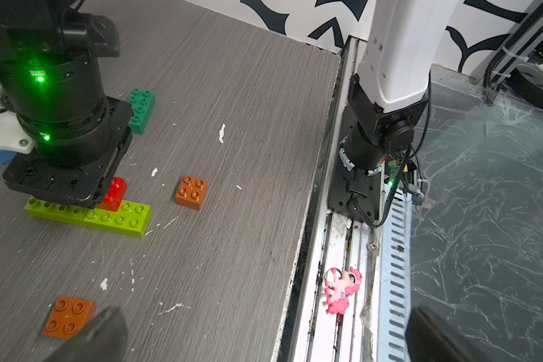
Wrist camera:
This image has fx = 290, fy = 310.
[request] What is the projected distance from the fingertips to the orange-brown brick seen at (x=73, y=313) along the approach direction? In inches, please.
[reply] 4.9 inches
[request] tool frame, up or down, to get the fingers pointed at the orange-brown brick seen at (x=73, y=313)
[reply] down
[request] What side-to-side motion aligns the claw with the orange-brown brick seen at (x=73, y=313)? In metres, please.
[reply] 0.178 metres to the left
